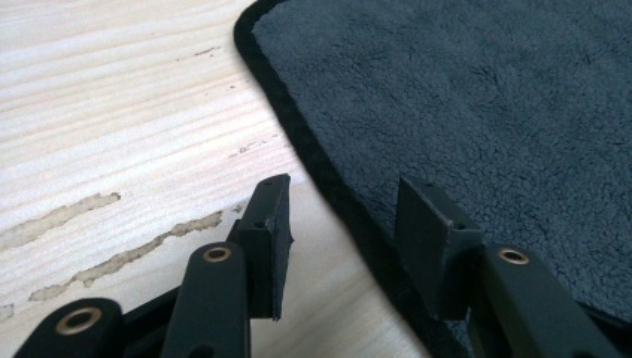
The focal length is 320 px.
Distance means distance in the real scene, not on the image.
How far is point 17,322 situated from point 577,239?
19.1 centimetres

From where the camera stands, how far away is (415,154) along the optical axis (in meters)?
0.14

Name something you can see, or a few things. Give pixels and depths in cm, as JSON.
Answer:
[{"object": "black hem", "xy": [298, 134], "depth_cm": 13.6}]

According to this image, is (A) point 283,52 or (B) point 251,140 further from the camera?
(A) point 283,52

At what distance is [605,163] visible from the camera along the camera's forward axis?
13.8 centimetres

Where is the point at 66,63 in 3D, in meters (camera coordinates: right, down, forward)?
(-0.113, -0.052, 0.145)

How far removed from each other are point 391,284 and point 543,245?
6.2cm

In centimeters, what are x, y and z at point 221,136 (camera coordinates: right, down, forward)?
(-3.9, -1.8, 13.3)

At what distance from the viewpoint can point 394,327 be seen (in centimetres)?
10.4

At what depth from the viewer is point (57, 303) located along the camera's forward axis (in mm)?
99

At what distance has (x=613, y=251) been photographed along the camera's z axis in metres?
0.12

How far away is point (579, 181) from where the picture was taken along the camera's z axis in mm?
133

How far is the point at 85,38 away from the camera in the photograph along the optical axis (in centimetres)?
15.3

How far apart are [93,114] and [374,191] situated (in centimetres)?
12.0

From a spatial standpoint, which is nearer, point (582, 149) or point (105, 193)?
point (105, 193)

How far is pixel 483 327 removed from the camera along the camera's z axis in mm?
67

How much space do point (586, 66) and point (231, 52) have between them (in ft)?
0.59

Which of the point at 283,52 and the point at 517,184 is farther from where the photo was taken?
the point at 283,52
